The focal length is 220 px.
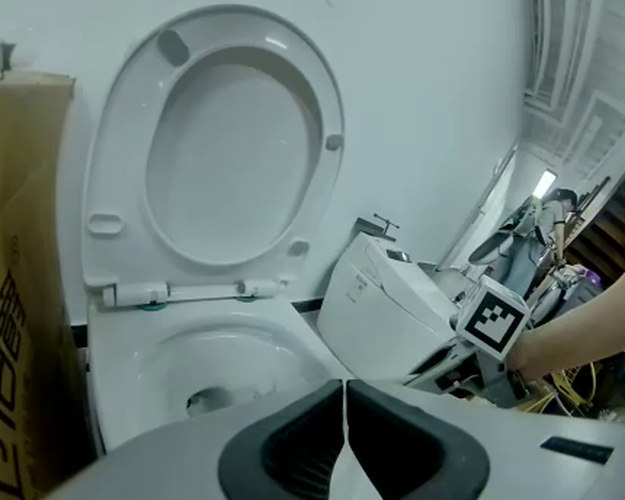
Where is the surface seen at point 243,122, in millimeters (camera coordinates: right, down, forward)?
(-94, -170, 276)

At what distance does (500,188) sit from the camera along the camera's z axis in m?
2.560

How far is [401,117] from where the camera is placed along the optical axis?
774mm

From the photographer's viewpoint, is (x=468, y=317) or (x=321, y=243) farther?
(x=321, y=243)

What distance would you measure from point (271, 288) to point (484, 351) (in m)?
0.360

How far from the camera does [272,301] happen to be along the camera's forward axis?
445 mm

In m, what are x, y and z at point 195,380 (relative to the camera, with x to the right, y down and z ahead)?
(-0.226, 0.236, 0.350)

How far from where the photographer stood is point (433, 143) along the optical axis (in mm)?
1010

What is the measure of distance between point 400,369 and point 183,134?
0.923 m

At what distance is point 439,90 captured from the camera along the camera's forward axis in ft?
2.624

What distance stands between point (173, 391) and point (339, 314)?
2.377 feet

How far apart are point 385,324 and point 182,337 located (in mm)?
675

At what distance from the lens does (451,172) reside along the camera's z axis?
4.401 ft

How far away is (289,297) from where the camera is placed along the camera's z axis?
98.0 cm

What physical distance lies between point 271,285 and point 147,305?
214mm

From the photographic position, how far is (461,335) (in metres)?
0.199

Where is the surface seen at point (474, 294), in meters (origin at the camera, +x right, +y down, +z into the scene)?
(0.190, 0.049, 0.214)

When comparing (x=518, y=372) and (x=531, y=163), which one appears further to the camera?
(x=531, y=163)

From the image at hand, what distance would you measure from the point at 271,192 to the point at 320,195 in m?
0.093

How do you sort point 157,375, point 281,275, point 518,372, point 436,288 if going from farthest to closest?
point 436,288
point 281,275
point 157,375
point 518,372

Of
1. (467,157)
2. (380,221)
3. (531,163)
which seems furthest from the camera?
(531,163)

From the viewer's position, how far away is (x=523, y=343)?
17.2 cm
